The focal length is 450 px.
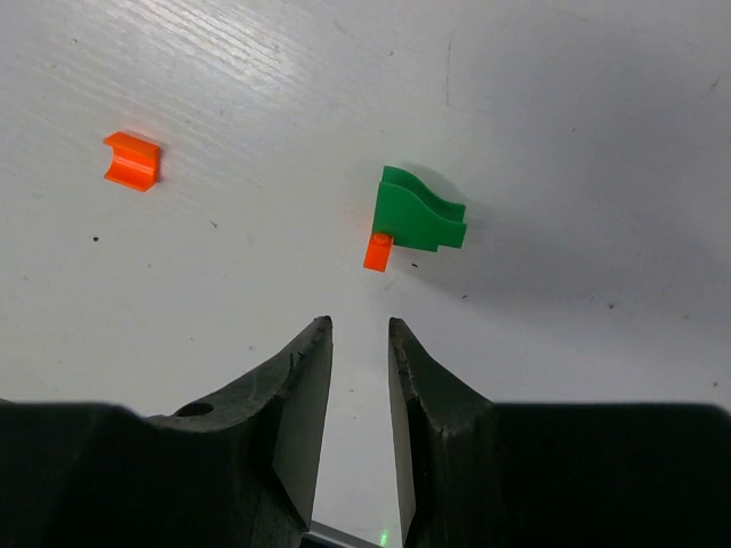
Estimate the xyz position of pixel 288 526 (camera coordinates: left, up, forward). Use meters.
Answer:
(0.017, -0.050, 0.087)

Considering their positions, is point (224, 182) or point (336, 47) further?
point (224, 182)

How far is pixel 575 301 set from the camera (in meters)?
0.181

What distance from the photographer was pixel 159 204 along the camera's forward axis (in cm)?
17.9

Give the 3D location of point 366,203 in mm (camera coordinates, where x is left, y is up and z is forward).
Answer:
(3, 25, 168)

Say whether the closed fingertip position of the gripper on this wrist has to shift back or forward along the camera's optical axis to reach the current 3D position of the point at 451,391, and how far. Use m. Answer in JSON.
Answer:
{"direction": "back", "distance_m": 0.063}

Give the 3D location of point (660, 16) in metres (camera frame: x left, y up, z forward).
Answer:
(-0.080, 0.071, 0.124)

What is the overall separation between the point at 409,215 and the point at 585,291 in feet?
0.264

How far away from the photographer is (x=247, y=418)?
0.068 meters

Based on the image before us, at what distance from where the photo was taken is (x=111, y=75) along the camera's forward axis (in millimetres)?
152

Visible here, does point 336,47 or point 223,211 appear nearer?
point 336,47

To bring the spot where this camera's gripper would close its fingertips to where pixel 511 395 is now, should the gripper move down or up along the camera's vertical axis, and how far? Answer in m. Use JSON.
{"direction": "down", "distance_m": 0.041}

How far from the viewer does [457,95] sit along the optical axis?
14.2 cm

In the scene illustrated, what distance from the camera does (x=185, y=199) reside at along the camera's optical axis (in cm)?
17.6

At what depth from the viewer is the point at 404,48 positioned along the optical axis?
0.136 m

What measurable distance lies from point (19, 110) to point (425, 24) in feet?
0.490

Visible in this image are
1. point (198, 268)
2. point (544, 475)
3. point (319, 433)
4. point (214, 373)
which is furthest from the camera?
point (214, 373)

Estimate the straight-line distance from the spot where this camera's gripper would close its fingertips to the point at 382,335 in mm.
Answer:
56

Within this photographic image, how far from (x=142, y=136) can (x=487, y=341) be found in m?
0.161

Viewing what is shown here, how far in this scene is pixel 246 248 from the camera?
0.186 m

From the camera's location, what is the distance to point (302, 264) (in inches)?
7.37

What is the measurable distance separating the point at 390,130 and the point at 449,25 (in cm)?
3.6

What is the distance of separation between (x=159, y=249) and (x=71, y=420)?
0.175 metres

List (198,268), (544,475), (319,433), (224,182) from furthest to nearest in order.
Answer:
(198,268)
(224,182)
(319,433)
(544,475)

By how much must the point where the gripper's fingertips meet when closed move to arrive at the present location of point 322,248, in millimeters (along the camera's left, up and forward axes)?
(16, 28, 32)

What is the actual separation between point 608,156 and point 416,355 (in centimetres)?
9.7

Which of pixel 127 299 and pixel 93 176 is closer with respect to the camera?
pixel 93 176
